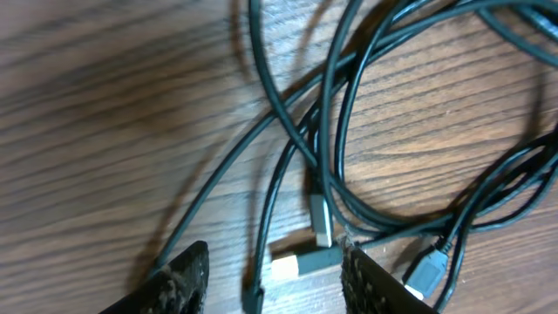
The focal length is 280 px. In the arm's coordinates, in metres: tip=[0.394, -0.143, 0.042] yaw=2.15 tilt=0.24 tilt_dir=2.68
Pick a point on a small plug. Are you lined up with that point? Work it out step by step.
Small plug: at (425, 273)
Spot straight below the gripper: (257, 191)
Gap right in the image: about 0.100 m
Gap up in the image: about -0.058 m
Image right, in the arm's axes = (cos(yaw), sin(yaw)) = (cos(2.15), sin(2.15)) = (-0.547, 0.837)
Image up, in the arm's axes = (-sin(yaw), cos(yaw)) = (-0.837, -0.547)
Move = gap right * image right + gap up * image up = 0.100 * (-0.547, 0.837) + (-0.058) * (-0.837, -0.547) = (-0.006, 0.115) m
New position = tip + move = (0.394, -0.143) + (-0.006, 0.115) = (0.388, -0.028) m
Distance to move = sqrt((-0.006)^2 + 0.115^2) = 0.115 m
Lined up (within 0.02 m)? 0.115 >= 0.02, so no
